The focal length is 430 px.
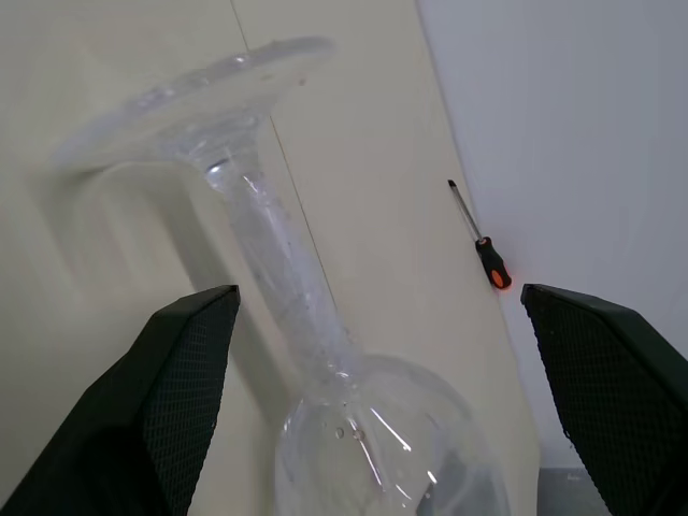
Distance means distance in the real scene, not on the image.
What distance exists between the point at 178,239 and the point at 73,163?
0.114ft

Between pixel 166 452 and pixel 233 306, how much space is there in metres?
0.040

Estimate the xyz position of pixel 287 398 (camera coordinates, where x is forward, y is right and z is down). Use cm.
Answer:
(15.1, -1.8, 4.9)

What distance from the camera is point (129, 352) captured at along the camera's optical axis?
0.067 meters

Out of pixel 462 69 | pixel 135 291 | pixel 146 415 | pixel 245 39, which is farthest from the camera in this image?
pixel 462 69

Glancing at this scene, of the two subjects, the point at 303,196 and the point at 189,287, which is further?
the point at 303,196

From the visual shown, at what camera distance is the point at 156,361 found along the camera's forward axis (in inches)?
2.51

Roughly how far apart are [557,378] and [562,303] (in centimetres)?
1.8

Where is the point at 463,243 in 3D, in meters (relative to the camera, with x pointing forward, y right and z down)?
(0.468, 0.138, -0.020)

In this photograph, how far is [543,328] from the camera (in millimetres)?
92

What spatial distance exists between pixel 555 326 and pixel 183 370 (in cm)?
7.2

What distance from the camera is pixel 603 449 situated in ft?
0.240

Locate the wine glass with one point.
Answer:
(289, 323)

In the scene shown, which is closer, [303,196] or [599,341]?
[599,341]

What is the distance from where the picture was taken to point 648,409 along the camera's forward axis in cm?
6.3

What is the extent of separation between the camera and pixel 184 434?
70 millimetres

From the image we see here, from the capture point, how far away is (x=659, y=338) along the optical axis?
67 mm

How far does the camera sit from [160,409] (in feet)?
0.202
